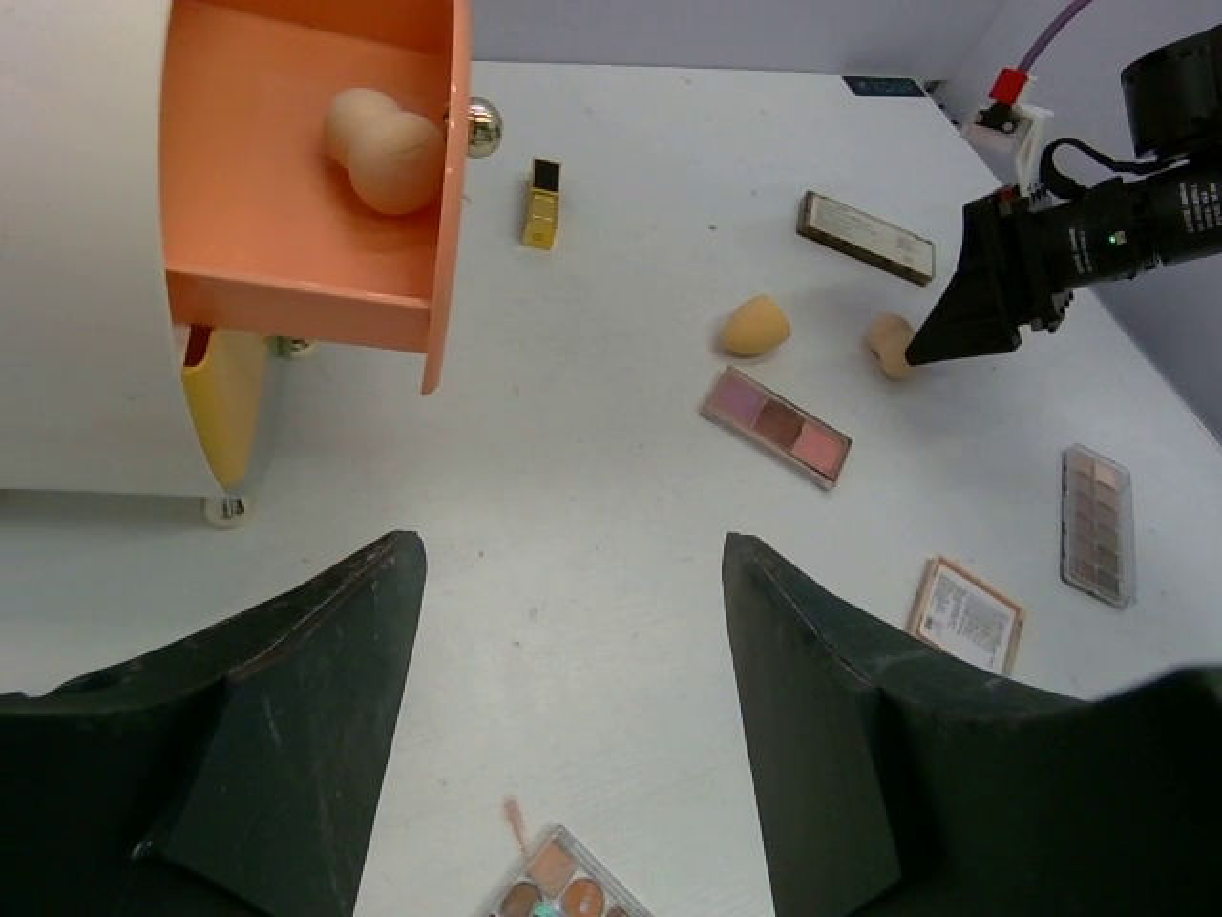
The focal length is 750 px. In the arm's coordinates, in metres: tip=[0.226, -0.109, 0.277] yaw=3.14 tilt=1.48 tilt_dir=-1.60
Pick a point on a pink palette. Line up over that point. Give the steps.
Pink palette: pixel (776, 423)
Where the gripper would land: (435, 793)
Gap right in the image ≈ 0.207 m
Gap up in the image ≈ 0.251 m
Image right, in the arm's axes = (cos(yaw), sin(yaw)) = (cos(3.14), sin(3.14)) = (-1.000, 0.002)
Image up, in the arm's axes = (-sin(yaw), cos(yaw)) = (-0.002, -1.000)
Move = gap right × image right + gap up × image up = 0.207 × (-1.000, 0.002) + 0.251 × (-0.002, -1.000) = (-0.208, -0.251) m
Target = tip + move = (0.226, -0.109) + (-0.208, -0.251) = (0.018, -0.360) m
Distance to move = √((-0.208)² + (-0.251)²) = 0.326 m
Lined up before moving (within 0.02 m)? 0.326 ≥ 0.02, so no
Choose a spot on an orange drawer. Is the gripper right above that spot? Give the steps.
Orange drawer: pixel (306, 287)
Where the gripper would land: (435, 793)
Gap right in the image ≈ -0.075 m
Gap up in the image ≈ 0.112 m
Image right, in the arm's axes = (cos(yaw), sin(yaw)) = (cos(3.14), sin(3.14)) = (-1.000, 0.002)
Image up, in the arm's axes = (-sin(yaw), cos(yaw)) = (-0.002, -1.000)
Move = gap right × image right + gap up × image up = -0.075 × (-1.000, 0.002) + 0.112 × (-0.002, -1.000) = (0.075, -0.112) m
Target = tip + move = (0.226, -0.109) + (0.075, -0.112) = (0.301, -0.221) m
Distance to move = √(0.075² + (-0.112)²) = 0.135 m
Lined up (within 0.02 m)? 0.135 ≥ 0.02, so no
